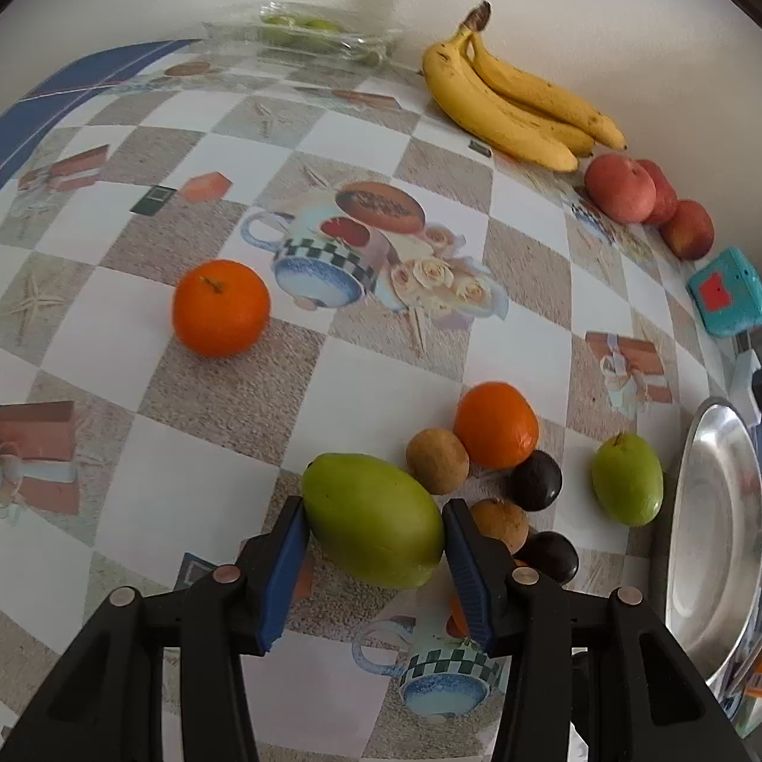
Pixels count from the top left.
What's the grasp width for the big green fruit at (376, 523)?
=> 4.9 cm.
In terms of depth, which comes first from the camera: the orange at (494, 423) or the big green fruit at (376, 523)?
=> The big green fruit.
